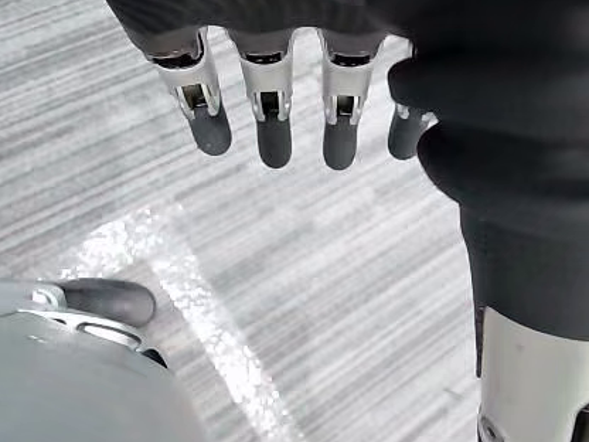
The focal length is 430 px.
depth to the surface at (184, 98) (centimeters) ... 16.5
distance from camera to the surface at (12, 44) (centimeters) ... 56.9
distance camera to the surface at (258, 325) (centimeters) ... 58.7
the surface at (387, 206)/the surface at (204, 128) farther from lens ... surface at (387, 206)
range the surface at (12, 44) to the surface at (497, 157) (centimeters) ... 66.3
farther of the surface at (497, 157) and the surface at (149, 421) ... surface at (149, 421)
